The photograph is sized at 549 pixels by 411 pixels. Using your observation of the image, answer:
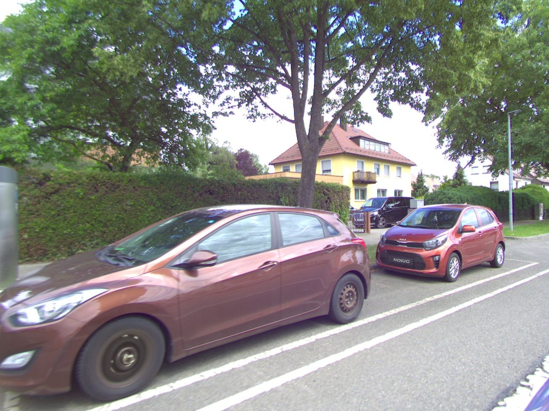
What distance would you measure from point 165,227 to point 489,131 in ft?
79.2

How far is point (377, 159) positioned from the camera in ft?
127

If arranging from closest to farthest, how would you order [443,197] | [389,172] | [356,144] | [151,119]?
[151,119] < [443,197] < [356,144] < [389,172]

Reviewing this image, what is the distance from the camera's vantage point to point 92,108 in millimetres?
8238

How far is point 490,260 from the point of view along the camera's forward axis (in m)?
7.86

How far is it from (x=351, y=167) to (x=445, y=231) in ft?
97.3

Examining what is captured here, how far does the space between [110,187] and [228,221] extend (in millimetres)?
6250

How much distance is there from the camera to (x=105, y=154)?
36.8 feet

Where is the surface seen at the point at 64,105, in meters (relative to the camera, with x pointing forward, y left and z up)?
(8.28, 4.92, 2.27)

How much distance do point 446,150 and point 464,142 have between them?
54.3 inches

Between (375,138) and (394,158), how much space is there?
11.5 ft

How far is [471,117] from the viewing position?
853 inches

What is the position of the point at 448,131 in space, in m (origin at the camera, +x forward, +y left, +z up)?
(23.59, -12.20, 5.02)

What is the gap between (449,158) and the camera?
82.7 feet

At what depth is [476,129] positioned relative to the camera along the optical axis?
21902 mm

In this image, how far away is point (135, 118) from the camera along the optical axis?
11.4 meters

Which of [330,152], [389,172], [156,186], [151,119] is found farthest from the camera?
[389,172]

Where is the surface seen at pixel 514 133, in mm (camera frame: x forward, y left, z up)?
(19682, -14213, 4119)

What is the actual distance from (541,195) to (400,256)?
104ft

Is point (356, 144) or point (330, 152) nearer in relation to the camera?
point (330, 152)

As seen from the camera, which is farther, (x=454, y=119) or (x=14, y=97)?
(x=454, y=119)

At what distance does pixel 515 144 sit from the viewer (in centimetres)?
1935
